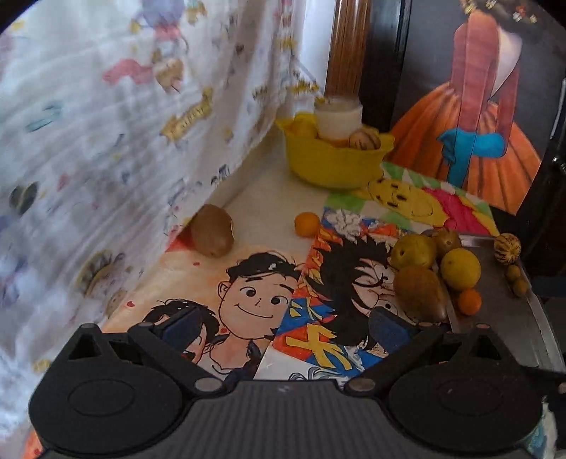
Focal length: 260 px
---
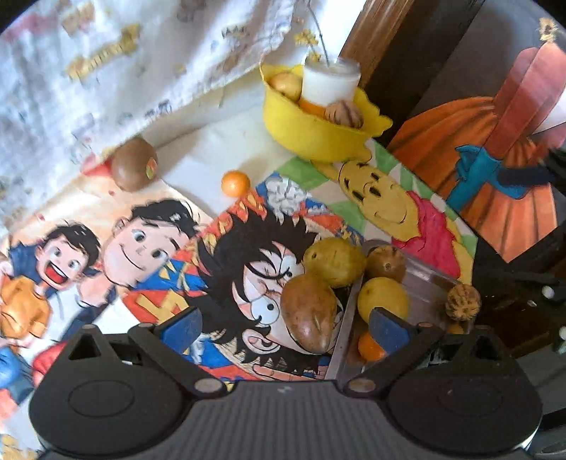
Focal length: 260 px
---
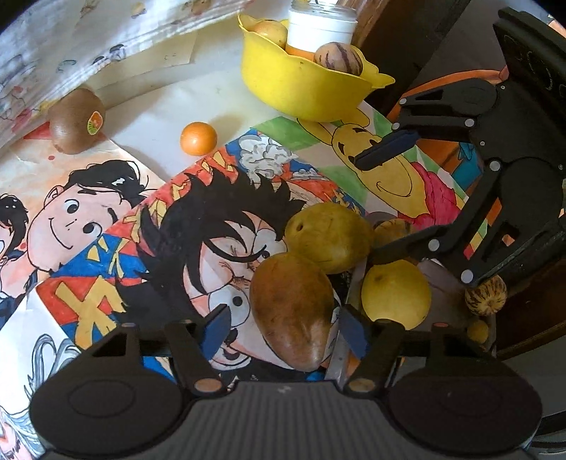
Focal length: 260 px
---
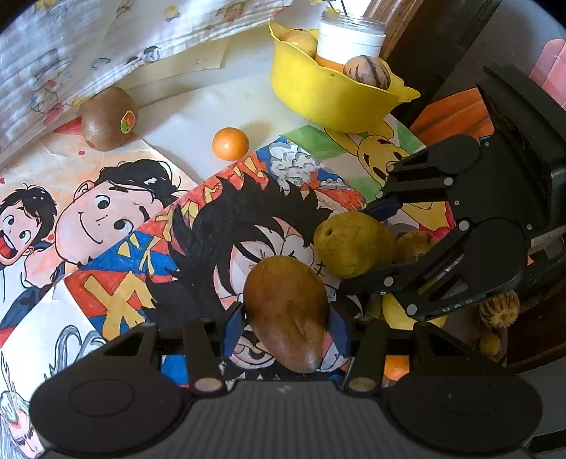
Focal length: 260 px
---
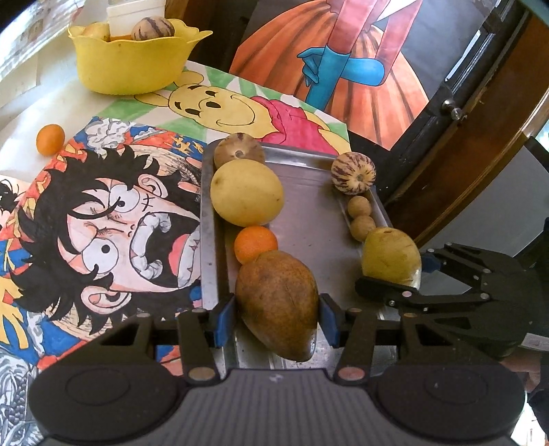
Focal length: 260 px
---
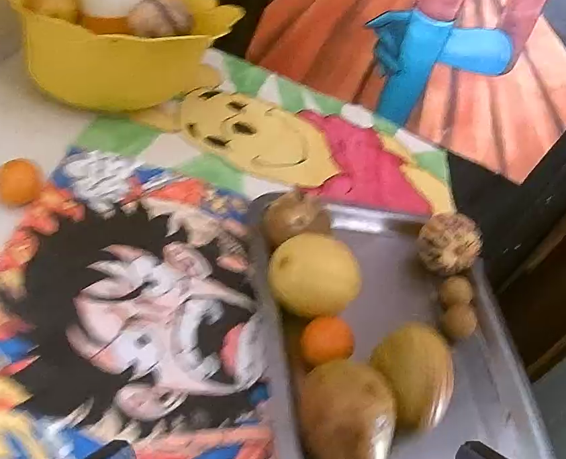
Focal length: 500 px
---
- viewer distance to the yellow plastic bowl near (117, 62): 37.1 cm
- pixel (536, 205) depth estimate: 97.7 cm
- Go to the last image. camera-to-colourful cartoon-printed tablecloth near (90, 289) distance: 29.1 cm
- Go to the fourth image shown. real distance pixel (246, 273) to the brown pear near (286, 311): 6.4 cm
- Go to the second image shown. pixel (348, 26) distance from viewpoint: 35.3 cm
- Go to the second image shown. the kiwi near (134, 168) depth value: 24.3 cm
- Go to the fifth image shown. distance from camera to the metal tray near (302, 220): 24.9 cm
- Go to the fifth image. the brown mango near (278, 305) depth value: 13.0 cm
